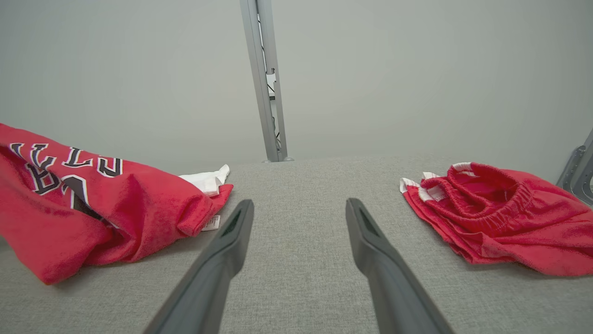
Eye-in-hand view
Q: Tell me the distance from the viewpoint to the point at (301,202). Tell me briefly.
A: Looks like 11.6 inches.
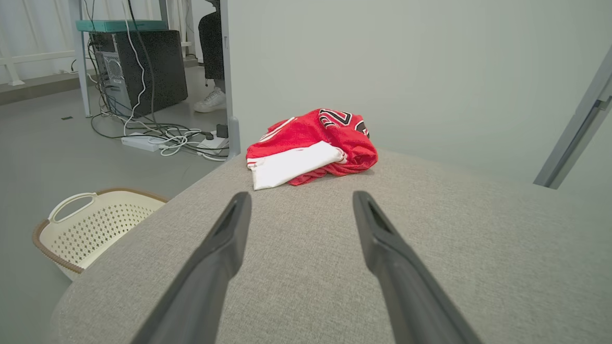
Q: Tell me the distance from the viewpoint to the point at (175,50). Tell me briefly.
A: Looks like 60.8 inches.
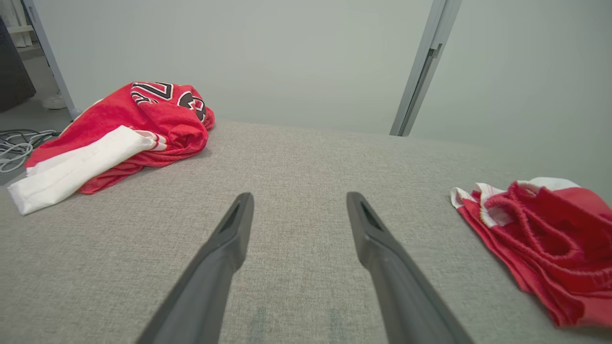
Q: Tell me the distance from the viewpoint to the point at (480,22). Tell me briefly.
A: Looks like 21.8 inches.
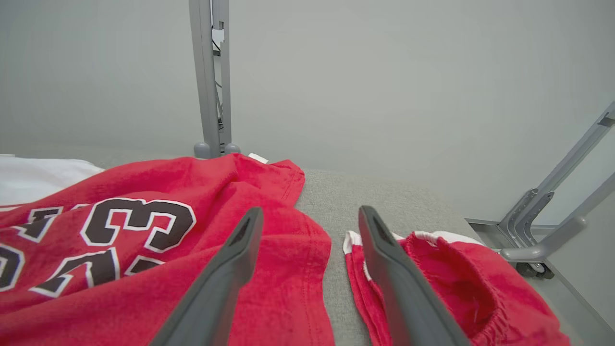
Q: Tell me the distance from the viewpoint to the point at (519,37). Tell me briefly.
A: Looks like 18.8 inches.
